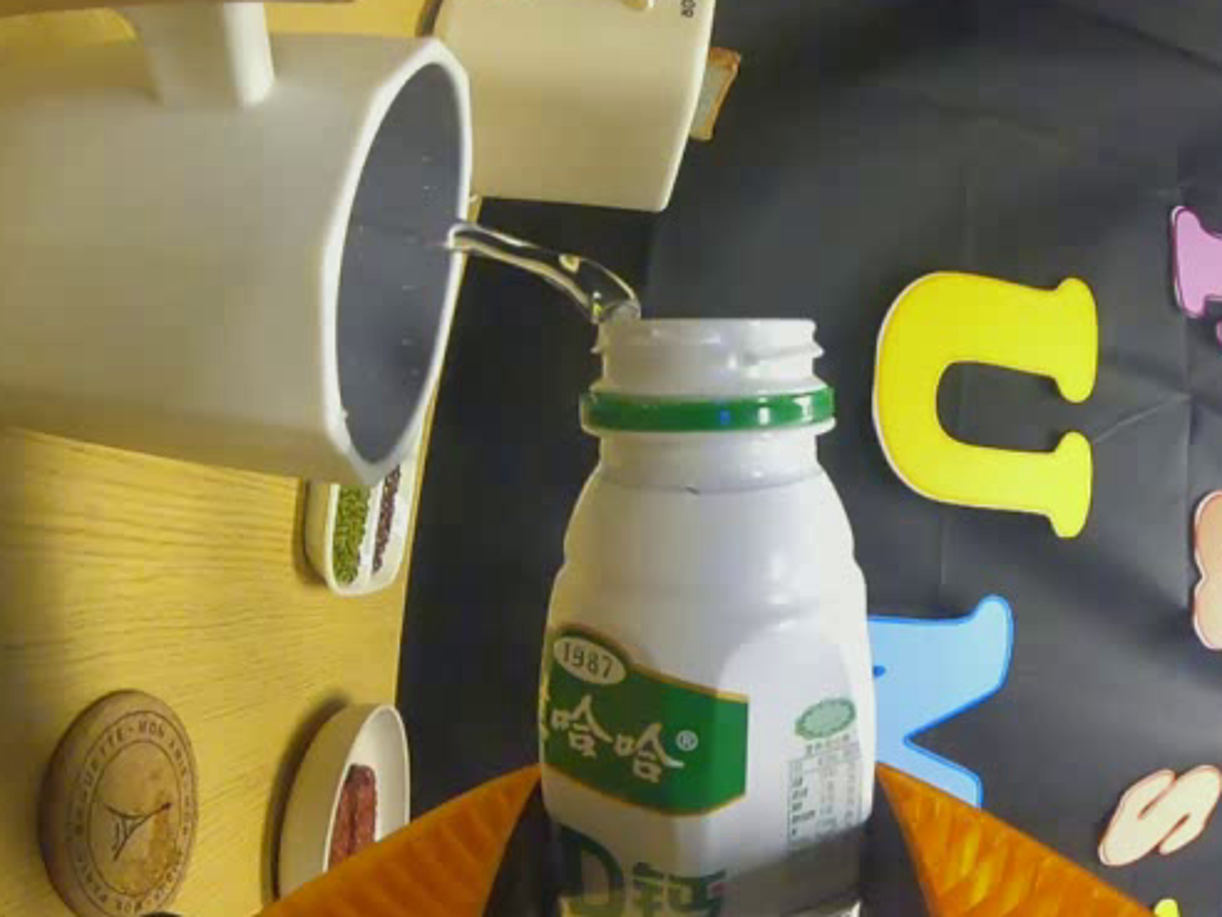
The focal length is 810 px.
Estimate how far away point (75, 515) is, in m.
0.167
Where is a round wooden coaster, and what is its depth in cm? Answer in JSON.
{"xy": [120, 769], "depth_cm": 17.5}
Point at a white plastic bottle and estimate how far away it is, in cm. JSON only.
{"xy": [706, 702], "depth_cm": 10.4}
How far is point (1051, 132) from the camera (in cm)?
92.6
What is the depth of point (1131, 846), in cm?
85.3
